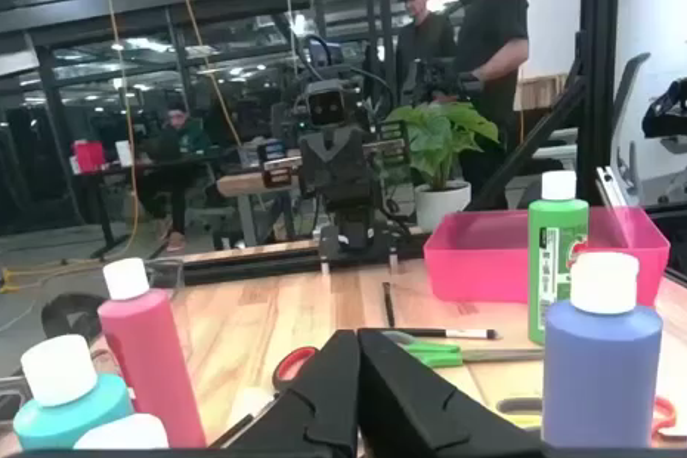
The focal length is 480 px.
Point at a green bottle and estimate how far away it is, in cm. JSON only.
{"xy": [559, 212], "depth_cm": 42.3}
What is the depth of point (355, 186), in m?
0.712
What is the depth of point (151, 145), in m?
4.565
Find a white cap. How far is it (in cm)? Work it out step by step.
Position in the image: (59, 373)
Edges: (49, 341), (69, 401)
Apparent span = √((69 − 49)² + (401 − 341)²) = 63 px
True span ≈ 3.0 cm
Depth = focal length × true span / apparent span = 480 × 3.0 / 63 = 22.9 cm
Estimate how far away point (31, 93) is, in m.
4.536
